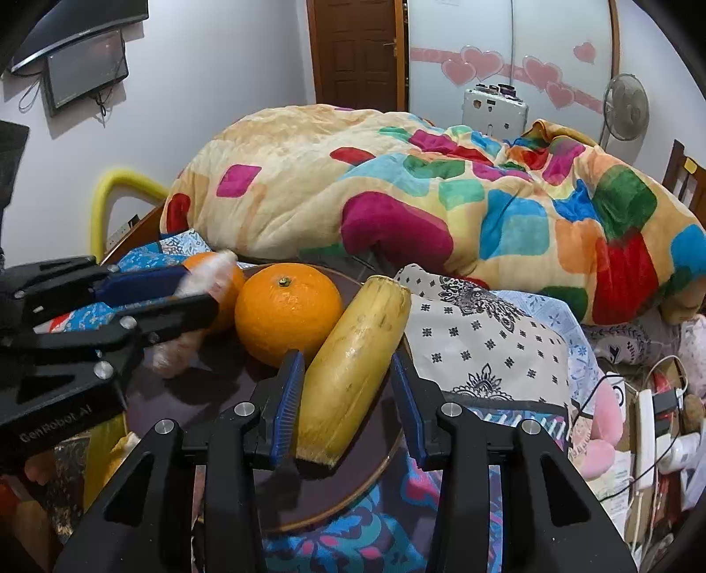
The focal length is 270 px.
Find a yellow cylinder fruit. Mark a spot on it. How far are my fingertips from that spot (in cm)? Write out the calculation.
Where the fingertips would meet: at (347, 367), depth ≈ 12.9 cm
Yellow cylinder fruit: at (344, 377), depth ≈ 11.9 cm
Forward = object depth - fingertip depth = 11.9 - 12.9 = -1.0 cm
Right of the fingertips ≈ -0.1 cm
Down from the fingertips ≈ 0.2 cm
Straight-line distance = √(forward² + right² + down²) = √((-1.0)² + (-0.1)² + 0.2²) = 1.0 cm
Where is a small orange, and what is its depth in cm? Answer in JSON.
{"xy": [287, 305], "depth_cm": 14.2}
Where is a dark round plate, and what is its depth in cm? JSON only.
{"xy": [300, 494], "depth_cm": 10.7}
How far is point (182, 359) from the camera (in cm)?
13.4
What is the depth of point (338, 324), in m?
0.143
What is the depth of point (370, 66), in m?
1.789
